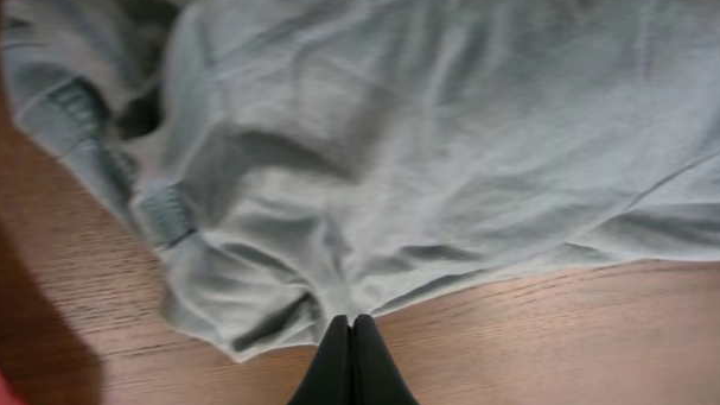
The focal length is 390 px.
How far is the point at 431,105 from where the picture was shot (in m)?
0.11

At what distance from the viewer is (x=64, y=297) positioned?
162 millimetres

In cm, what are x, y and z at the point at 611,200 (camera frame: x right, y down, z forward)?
(9.9, -0.1, 15.1)

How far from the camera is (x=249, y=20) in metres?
0.10

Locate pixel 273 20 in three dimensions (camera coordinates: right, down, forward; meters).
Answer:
(-0.022, -0.046, 0.097)

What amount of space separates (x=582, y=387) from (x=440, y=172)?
22.0cm

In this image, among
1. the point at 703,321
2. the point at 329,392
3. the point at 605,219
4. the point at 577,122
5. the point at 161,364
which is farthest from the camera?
the point at 703,321

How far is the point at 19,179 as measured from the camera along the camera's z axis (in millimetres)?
137

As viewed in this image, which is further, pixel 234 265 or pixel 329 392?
pixel 234 265

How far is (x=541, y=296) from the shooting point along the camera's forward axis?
0.21 metres

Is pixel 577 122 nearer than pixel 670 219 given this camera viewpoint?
Yes

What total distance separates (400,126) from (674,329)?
24.6 centimetres

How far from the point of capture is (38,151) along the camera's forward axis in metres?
0.13

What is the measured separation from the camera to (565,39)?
0.366ft

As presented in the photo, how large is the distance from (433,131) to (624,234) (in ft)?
0.38

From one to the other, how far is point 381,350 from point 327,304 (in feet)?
0.25

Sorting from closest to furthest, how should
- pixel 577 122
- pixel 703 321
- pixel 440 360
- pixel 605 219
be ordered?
pixel 577 122 → pixel 605 219 → pixel 440 360 → pixel 703 321

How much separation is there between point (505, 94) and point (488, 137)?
14mm

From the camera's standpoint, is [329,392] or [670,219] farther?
[670,219]

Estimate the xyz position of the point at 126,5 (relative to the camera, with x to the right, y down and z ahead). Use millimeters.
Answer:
(-63, -53, 102)

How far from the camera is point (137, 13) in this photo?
10.2 centimetres

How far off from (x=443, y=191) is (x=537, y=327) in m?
0.14

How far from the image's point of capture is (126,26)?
0.10 metres
